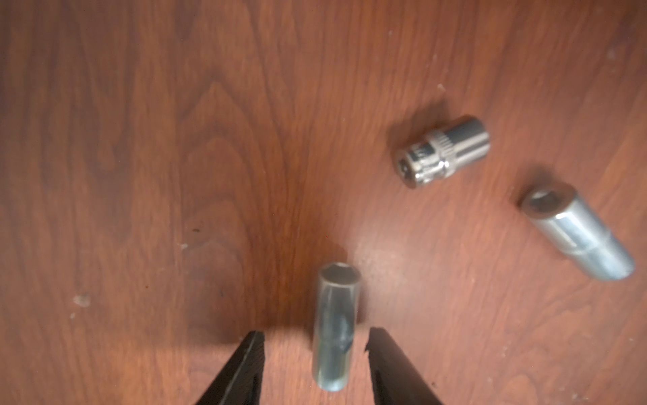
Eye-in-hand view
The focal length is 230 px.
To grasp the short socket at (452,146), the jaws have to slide right.
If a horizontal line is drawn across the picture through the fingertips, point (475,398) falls below it.
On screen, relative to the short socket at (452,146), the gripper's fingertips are lower.
